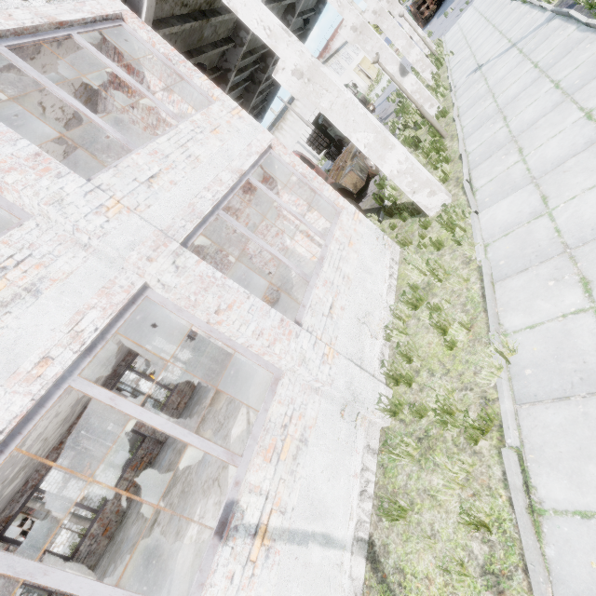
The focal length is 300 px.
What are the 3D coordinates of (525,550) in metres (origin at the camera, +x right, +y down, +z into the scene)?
(1.92, 2.13, 2.51)

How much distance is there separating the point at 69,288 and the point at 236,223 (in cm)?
263

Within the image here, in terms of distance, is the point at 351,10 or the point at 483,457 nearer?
the point at 483,457

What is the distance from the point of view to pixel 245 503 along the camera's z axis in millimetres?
3244

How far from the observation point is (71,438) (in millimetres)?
10391

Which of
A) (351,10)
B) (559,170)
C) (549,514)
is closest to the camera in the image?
(549,514)

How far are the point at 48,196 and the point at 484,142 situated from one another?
8996mm

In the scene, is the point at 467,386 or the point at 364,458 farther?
the point at 364,458

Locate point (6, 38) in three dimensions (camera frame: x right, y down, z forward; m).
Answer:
(-4.07, -3.63, 4.17)

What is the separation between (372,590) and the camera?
3459mm

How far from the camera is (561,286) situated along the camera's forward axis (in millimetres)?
3740

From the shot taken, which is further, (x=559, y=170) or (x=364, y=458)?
(x=559, y=170)

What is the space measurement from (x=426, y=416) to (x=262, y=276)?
6.80 meters

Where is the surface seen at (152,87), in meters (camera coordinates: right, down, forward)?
(-3.16, -4.57, 6.45)

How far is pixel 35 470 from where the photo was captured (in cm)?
959

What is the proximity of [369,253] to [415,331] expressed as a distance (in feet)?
7.34

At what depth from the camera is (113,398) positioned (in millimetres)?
3084

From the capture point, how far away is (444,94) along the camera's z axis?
12.4m

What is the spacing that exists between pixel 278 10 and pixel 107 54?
42.5 ft

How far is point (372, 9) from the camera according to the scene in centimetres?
1446

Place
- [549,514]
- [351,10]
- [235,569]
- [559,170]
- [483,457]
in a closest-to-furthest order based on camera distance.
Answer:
1. [549,514]
2. [235,569]
3. [483,457]
4. [559,170]
5. [351,10]

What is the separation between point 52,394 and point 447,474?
4.19 m

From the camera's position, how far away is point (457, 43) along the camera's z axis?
649 inches
